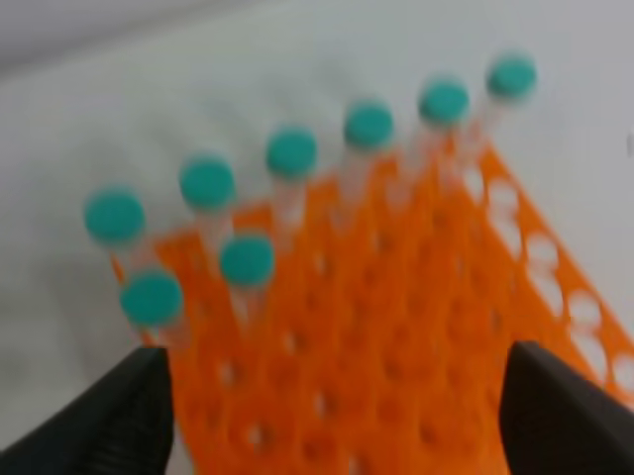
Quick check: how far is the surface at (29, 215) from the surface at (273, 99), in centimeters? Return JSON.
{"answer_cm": 15.9}
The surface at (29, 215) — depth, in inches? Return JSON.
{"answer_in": 13.2}
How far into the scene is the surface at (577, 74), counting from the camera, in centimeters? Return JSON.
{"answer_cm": 41.6}
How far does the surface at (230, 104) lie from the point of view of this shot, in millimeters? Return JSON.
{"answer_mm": 379}
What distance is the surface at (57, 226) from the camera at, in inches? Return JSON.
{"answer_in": 13.2}
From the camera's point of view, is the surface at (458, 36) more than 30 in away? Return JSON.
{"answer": false}
